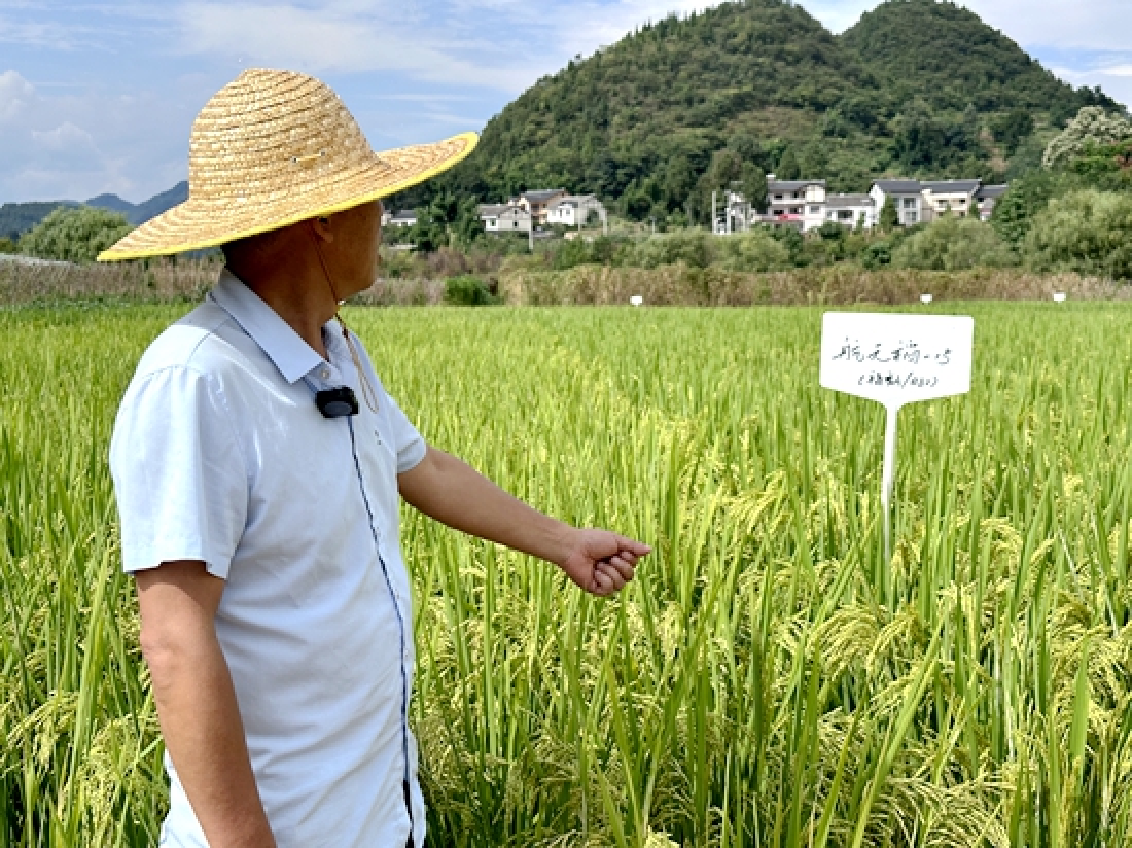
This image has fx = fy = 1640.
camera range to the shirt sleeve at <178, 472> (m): 1.7
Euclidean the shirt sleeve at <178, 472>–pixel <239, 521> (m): 0.1
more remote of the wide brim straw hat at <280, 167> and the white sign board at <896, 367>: white sign board
